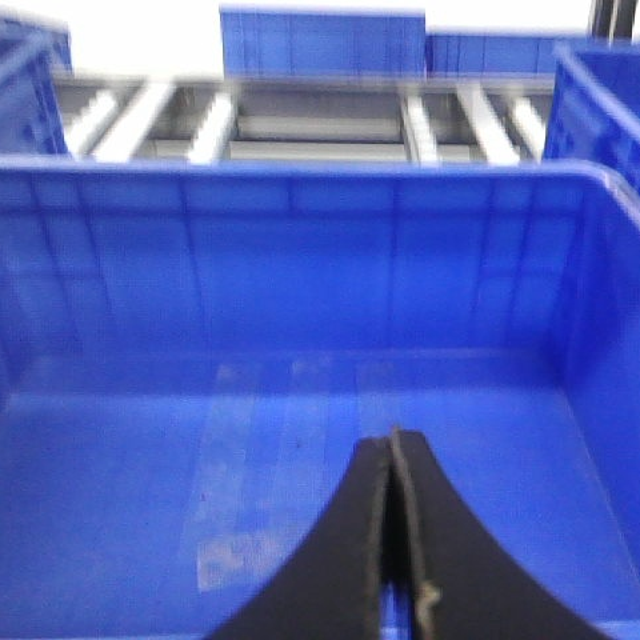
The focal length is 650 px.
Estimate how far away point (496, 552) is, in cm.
7.8
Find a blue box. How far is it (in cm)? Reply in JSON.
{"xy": [266, 43], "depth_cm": 107.4}
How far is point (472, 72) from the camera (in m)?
1.249
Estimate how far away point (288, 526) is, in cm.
36.1
